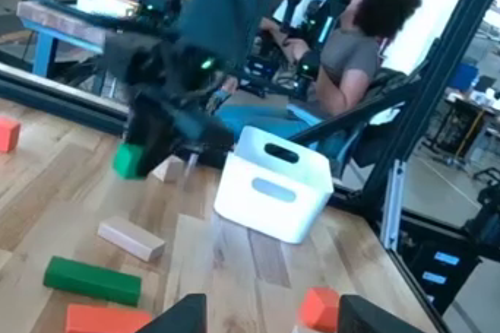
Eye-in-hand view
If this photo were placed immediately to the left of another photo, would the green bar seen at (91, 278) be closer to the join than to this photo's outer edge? no
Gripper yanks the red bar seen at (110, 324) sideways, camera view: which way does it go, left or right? right
